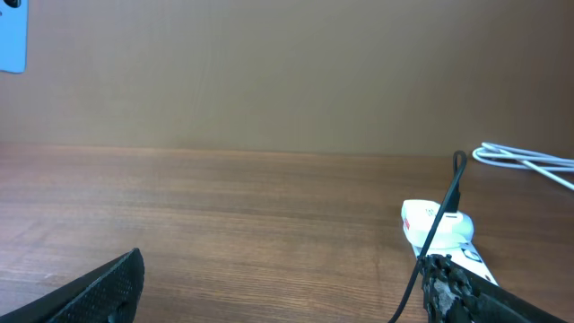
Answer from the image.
### Looking at the gripper, is the phone off to its left or its right?
Left

### Up-down offset from the TCP line to the phone, per the wrist camera in centimetres? Round it.
8cm up

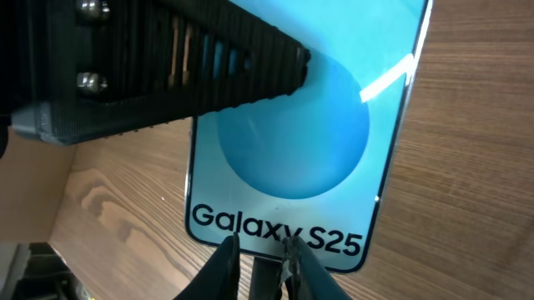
### Looking at the gripper, is the phone off to its left or its right?
Right

### Up-down offset from the TCP line to the phone, per the wrist camera in centimetres? Round it.
3cm up

